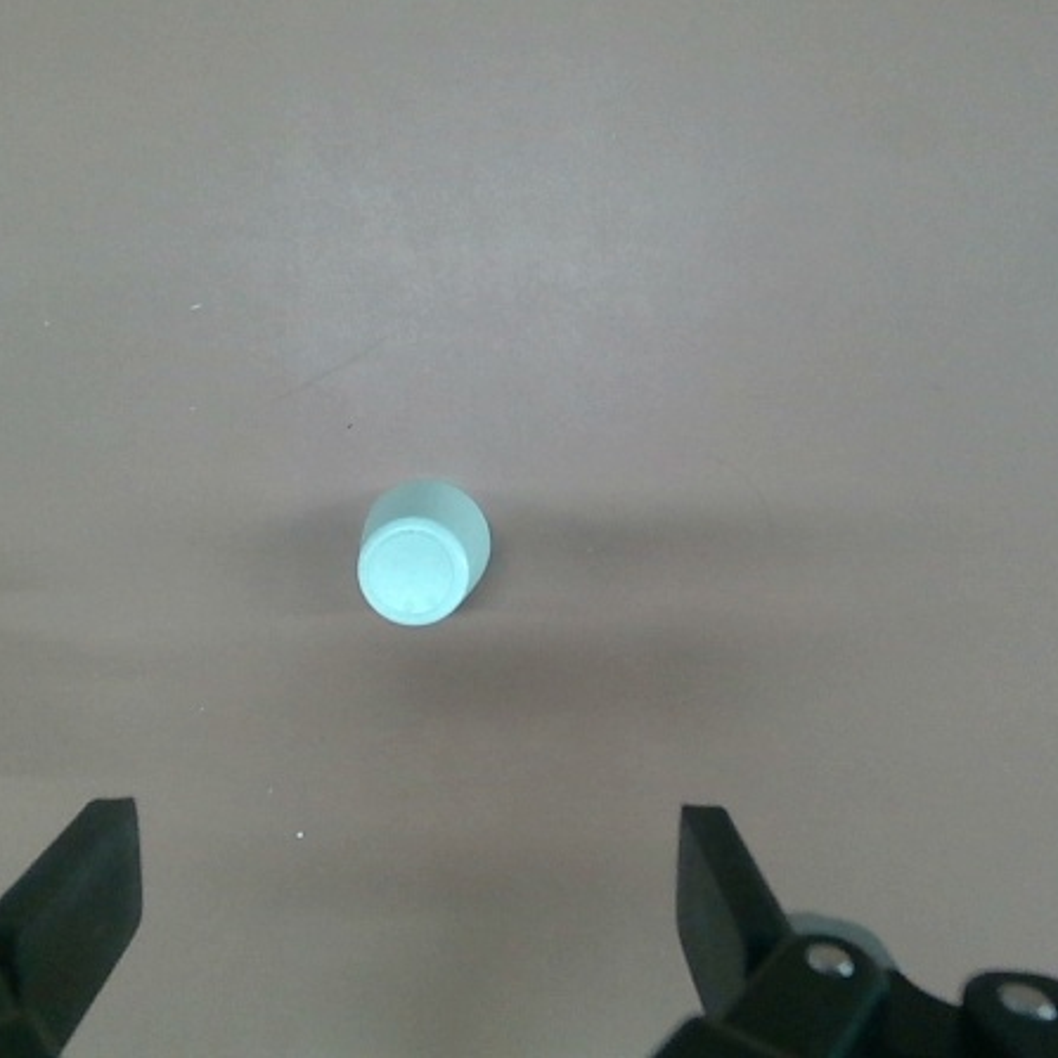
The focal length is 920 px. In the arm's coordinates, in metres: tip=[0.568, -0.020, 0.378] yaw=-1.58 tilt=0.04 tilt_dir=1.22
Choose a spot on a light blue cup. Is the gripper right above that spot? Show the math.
Light blue cup: pixel (422, 559)
Spot straight below the gripper: (476, 539)
Gap right in the picture ≈ -0.026 m
Gap up in the picture ≈ -0.004 m
Picture right, in the arm's axes = (cos(yaw), sin(yaw)) = (cos(-1.58), sin(-1.58)) = (-0.009, -1.000)
Picture up, in the arm's axes = (-sin(yaw), cos(yaw)) = (1.000, -0.009)
Move = gap right × picture right + gap up × picture up = -0.026 × (-0.009, -1.000) + (-0.004) × (1.000, -0.009) = (-0.004, 0.026) m
New position = tip + move = (0.568, -0.020) + (-0.004, 0.026) = (0.564, 0.006) m
Length of the move = √((-0.004)² + 0.026²) = 0.026 m
Lined up (within 0.02 m)? 0.026 ≥ 0.02, so no
